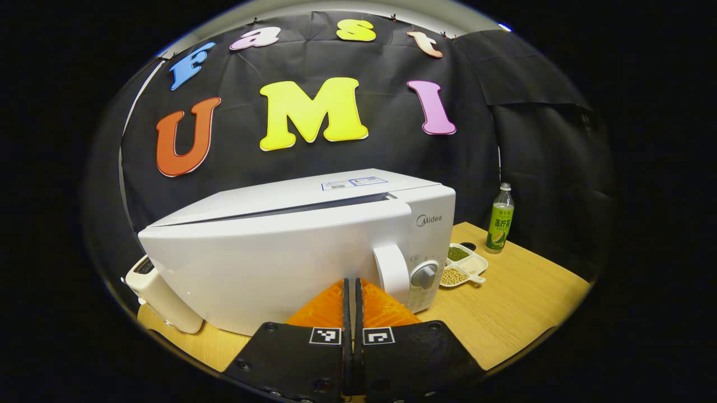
depth at the green-labelled bottle seen at <499, 224>: 33.5 centimetres.
the point at <411, 143> observed depth: 58.9 centimetres.
closer to viewer the white microwave seen at <292, 252> vs the point at <276, 150>: The white microwave seen at <292, 252>.
